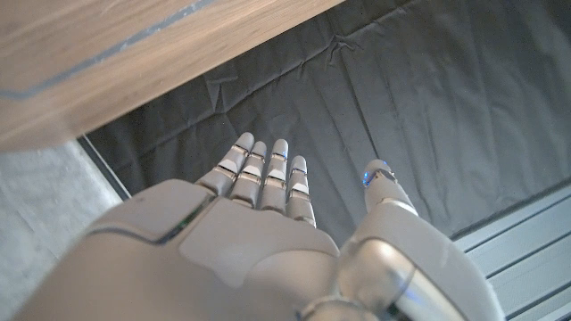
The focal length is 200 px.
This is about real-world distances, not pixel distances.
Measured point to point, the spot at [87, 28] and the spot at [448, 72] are 851 mm apart.
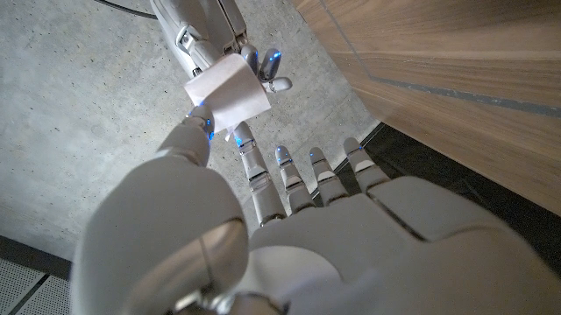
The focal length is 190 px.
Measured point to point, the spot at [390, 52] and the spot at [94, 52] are 903 mm apart.
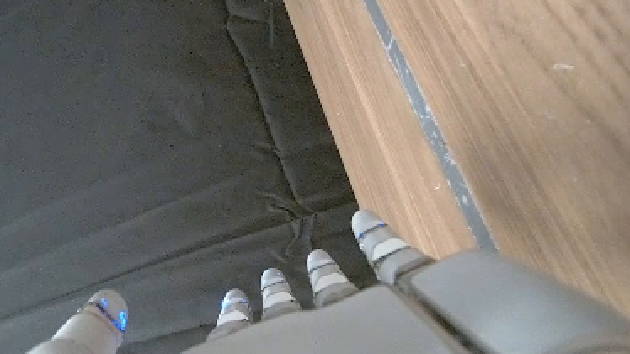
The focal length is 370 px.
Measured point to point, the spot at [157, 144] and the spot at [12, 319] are 352 mm apart.
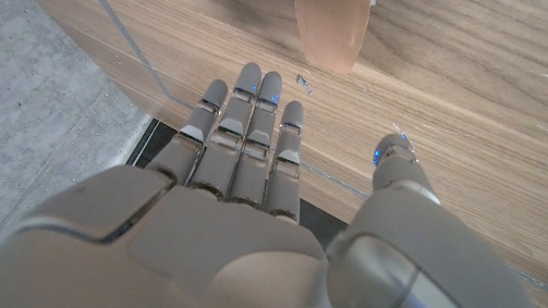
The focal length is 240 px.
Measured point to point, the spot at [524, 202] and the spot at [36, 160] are 783 mm apart.
